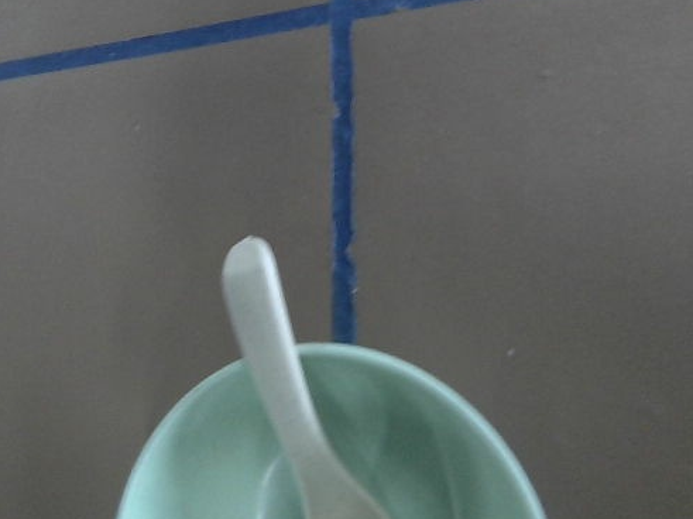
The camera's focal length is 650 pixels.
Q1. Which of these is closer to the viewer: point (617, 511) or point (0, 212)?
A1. point (617, 511)

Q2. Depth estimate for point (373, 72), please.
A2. approx. 27.1 cm

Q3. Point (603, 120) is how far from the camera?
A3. approx. 24.5 cm

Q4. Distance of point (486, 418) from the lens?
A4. approx. 24.4 cm

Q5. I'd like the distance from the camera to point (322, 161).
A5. approx. 27.2 cm

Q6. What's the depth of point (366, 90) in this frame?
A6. approx. 27.0 cm

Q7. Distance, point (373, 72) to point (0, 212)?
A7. approx. 19.4 cm

